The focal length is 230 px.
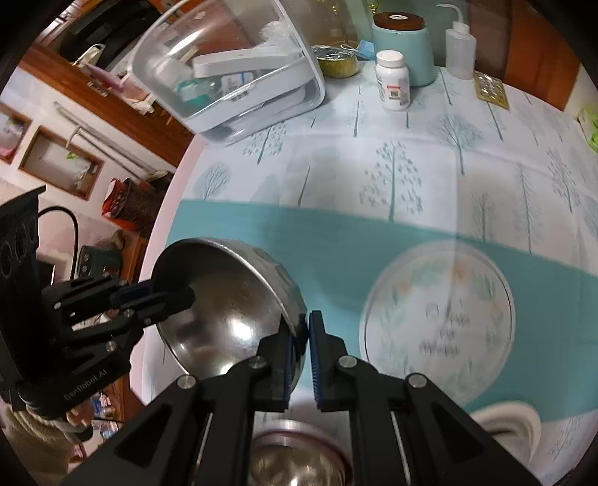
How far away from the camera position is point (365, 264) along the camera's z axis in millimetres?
267

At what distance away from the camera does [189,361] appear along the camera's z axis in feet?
0.489

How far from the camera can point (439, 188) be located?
24.9 centimetres

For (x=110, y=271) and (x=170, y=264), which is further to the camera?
(x=110, y=271)

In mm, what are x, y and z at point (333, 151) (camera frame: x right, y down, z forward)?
(52, -160, 317)

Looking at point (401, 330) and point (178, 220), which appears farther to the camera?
point (178, 220)

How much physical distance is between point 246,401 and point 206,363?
0.113 meters

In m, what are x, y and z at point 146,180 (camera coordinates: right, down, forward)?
(-1.014, -0.514, 1.204)

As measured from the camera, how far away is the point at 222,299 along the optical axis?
15.9 centimetres

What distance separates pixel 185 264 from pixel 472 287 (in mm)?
292

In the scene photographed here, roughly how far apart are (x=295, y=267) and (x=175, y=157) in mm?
1198

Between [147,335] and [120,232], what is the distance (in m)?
1.260

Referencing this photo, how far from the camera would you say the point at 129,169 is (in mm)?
1055

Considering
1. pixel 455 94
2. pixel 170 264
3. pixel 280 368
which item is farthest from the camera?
pixel 455 94

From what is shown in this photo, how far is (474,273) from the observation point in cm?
21.3

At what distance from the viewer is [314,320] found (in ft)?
0.351

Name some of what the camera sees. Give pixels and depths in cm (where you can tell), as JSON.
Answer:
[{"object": "patterned plate", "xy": [437, 322], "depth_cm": 22.0}, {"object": "squeeze bottle", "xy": [462, 51]}, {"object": "white bowl", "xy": [505, 423]}]

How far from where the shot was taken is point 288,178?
1.099 ft
